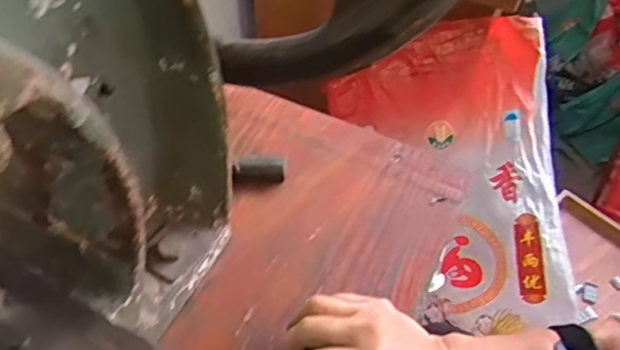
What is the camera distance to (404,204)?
19.82 inches

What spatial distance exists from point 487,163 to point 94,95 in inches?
27.14

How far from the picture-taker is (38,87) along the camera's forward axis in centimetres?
22.9

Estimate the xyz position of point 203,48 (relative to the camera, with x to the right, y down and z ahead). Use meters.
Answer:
(-0.067, -0.079, 0.360)

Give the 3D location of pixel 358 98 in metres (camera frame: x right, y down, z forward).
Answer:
(0.080, -0.128, 0.954)

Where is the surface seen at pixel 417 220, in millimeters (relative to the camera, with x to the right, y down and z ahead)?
(94, 40, 497)

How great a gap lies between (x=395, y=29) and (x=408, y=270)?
0.213 m

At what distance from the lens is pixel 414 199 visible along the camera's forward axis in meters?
0.509

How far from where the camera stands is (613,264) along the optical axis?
109.5 centimetres

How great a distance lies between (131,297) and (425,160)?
0.990ft

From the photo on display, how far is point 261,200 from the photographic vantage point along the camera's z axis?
0.501m

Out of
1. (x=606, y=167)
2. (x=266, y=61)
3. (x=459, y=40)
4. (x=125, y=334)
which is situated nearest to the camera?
(x=125, y=334)

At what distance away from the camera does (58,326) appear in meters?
0.319

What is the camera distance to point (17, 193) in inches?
14.01

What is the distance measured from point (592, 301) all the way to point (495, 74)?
19.62 inches

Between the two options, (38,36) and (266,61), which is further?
(266,61)

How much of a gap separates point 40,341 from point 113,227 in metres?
0.071

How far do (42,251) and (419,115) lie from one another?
64.2 centimetres

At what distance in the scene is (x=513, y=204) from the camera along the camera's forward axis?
2.880 feet

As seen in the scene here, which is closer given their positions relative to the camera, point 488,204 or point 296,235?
point 296,235

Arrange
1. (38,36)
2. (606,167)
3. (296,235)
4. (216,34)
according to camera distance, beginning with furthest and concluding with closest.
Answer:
1. (606,167)
2. (216,34)
3. (296,235)
4. (38,36)

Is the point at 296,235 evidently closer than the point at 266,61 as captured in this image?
No

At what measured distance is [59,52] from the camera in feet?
1.023
